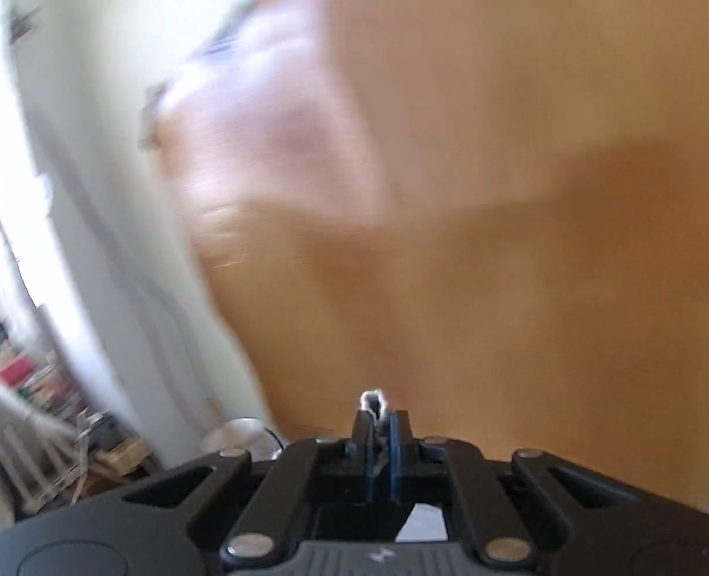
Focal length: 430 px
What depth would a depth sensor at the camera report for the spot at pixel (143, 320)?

0.733 m

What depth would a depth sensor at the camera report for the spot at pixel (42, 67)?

0.618 m

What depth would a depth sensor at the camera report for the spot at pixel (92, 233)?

0.683 m

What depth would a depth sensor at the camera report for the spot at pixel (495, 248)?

0.374 m

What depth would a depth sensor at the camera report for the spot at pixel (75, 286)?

0.658 m

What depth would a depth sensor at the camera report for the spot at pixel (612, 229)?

0.304 m

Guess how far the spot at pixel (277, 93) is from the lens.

0.431 m

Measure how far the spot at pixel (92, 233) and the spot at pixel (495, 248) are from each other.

0.665 m

